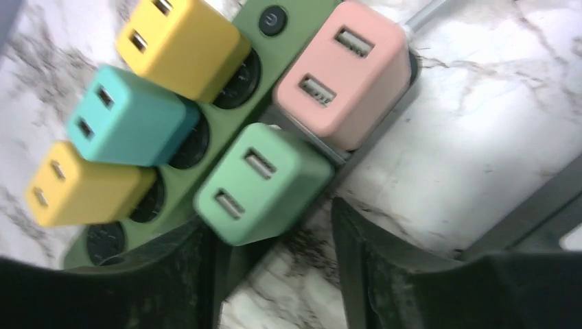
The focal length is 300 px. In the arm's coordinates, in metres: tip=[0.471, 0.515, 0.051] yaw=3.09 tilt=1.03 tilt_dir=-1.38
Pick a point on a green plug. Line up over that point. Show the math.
Green plug: at (264, 184)
Where the gripper would land: (300, 203)
Offset right in the image ≈ 0.016 m (measured parallel to the ground, though from here the point appears left of the landing spot)
Offset up in the image ≈ 0.008 m
Image right, in the arm's axes = (cos(yaw), sin(yaw)) = (cos(3.09), sin(3.09)) = (-0.999, 0.052)
Image up, in the arm's axes = (-sin(yaw), cos(yaw)) = (-0.052, -0.999)
Move = offset right · image right + offset up · image up = 0.016 · (-0.999, 0.052) + 0.008 · (-0.052, -0.999) = (-0.016, -0.007) m
New position = tip + move = (0.471, 0.515) + (-0.016, -0.007) = (0.455, 0.508) m
Distance to move = √((-0.016)² + (-0.007)²) = 0.017 m
Lined up to begin with (within 0.02 m)? 0.017 < 0.02, so yes
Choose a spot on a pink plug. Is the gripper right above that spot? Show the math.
Pink plug: at (343, 72)
Where the gripper would land: (300, 203)
Offset right in the image ≈ 0.041 m
Offset up in the image ≈ 0.044 m
Image right, in the arm's axes = (cos(yaw), sin(yaw)) = (cos(3.09), sin(3.09)) = (-0.999, 0.052)
Image up, in the arm's axes = (-sin(yaw), cos(yaw)) = (-0.052, -0.999)
Move = offset right · image right + offset up · image up = 0.041 · (-0.999, 0.052) + 0.044 · (-0.052, -0.999) = (-0.043, -0.042) m
New position = tip + move = (0.471, 0.515) + (-0.043, -0.042) = (0.428, 0.473) m
Distance to move = √((-0.043)² + (-0.042)²) = 0.060 m
Lined up (within 0.02 m)? 0.060 ≥ 0.02, so no
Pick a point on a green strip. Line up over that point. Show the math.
Green strip: at (237, 103)
Where the gripper would land: (300, 203)
Offset right in the image ≈ -0.023 m
Offset up in the image ≈ 0.053 m
Image right, in the arm's axes = (cos(yaw), sin(yaw)) = (cos(3.09), sin(3.09)) = (-0.999, 0.052)
Image up, in the arm's axes = (-sin(yaw), cos(yaw)) = (-0.052, -0.999)
Move = offset right · image right + offset up · image up = -0.023 · (-0.999, 0.052) + 0.053 · (-0.052, -0.999) = (0.020, -0.054) m
New position = tip + move = (0.471, 0.515) + (0.020, -0.054) = (0.491, 0.461) m
Distance to move = √(0.020² + (-0.054)²) = 0.058 m
Lined up to begin with (within 0.02 m)? 0.058 ≥ 0.02, so no
